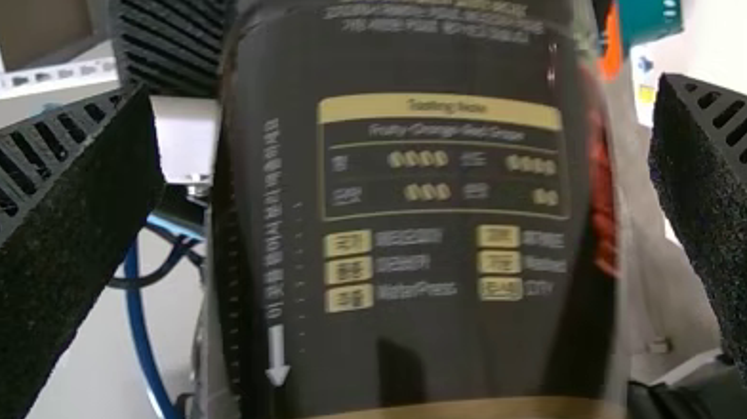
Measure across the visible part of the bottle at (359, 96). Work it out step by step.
True size ~ 4.9 cm
Edges: (221, 100), (598, 90)
Size in pixels = sqrt((598 - 221)**2 + (100 - 90)**2) = 377 px
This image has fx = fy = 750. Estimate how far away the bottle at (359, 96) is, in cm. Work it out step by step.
Distance = focal length * true size / size in pixels = 750 * 4.9 / 377 = 9.7 cm
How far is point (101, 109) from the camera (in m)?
0.103
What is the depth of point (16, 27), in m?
1.129
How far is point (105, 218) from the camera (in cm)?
10.1
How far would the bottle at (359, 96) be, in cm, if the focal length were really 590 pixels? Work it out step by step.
Distance = focal length * true size / size in pixels = 590 * 4.9 / 377 = 7.7 cm
